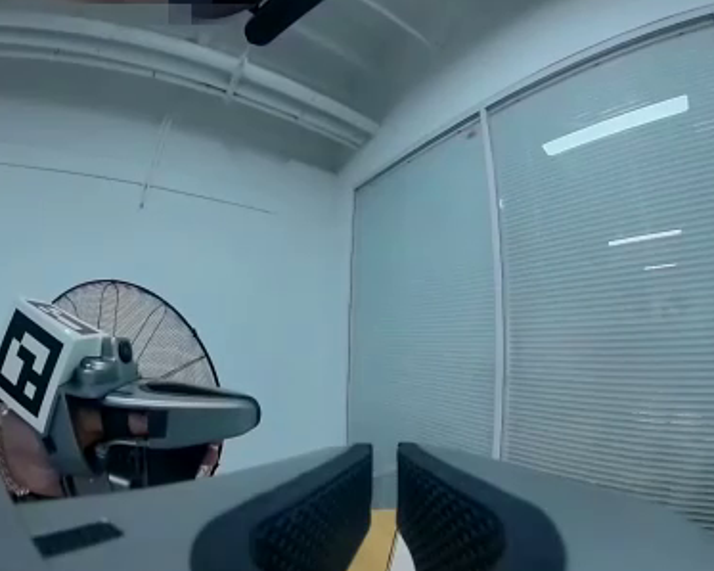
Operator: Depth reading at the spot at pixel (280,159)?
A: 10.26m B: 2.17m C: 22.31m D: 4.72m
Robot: B
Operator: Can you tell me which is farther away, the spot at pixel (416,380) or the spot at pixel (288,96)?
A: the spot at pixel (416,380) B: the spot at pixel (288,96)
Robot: B
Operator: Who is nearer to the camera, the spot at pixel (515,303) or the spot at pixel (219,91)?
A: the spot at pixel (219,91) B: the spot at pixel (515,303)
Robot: B
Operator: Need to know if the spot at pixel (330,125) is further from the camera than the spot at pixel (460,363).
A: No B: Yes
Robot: B
